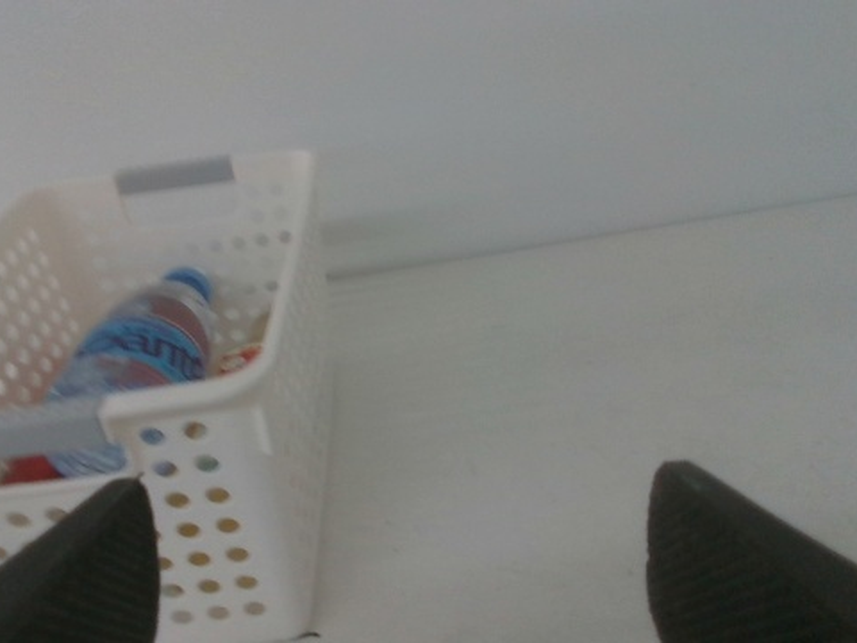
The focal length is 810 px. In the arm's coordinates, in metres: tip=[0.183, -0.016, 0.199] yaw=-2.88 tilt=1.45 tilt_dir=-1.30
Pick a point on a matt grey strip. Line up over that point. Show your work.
Matt grey strip: at (177, 175)
Where the gripper would land: below the picture
Gap right in the picture ≈ -0.129 m
Gap up in the picture ≈ 0.381 m
Picture right, in the arm's axes = (cos(yaw), sin(yaw)) = (cos(-2.88), sin(-2.88)) = (-0.966, -0.259)
Picture up, in the arm's axes = (-sin(yaw), cos(yaw)) = (0.259, -0.966)
Move = gap right × picture right + gap up × picture up = -0.129 × (-0.966, -0.259) + 0.381 × (0.259, -0.966) = (0.223, -0.335) m
Goal = tip + move = (0.183, -0.016) + (0.223, -0.335) = (0.406, -0.351) m
Length of the move = √(0.223² + (-0.335)²) = 0.402 m
Lined up already (within 0.02 m)? 0.402 ≥ 0.02, so no
